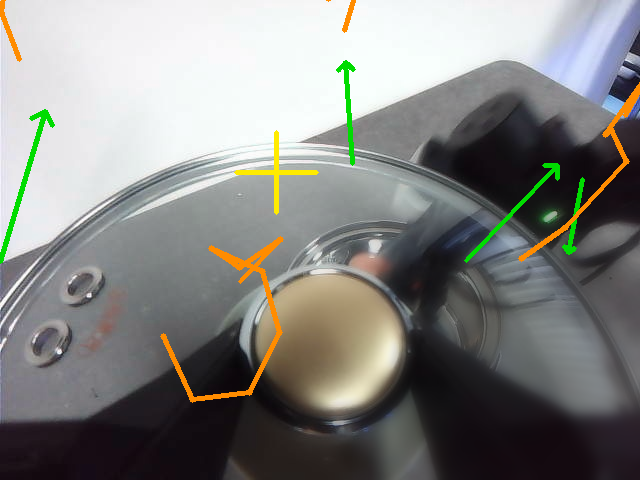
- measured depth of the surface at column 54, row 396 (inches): 20.1
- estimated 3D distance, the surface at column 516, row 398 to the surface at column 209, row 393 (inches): 1.9
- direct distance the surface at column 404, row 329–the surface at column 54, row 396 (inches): 21.5
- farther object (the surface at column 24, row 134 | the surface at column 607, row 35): surface at column 607, row 35
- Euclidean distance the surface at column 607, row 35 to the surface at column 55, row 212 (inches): 60.2
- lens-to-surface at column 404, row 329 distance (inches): 3.8
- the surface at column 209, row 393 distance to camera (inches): 3.0
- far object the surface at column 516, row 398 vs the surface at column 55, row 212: surface at column 55, row 212
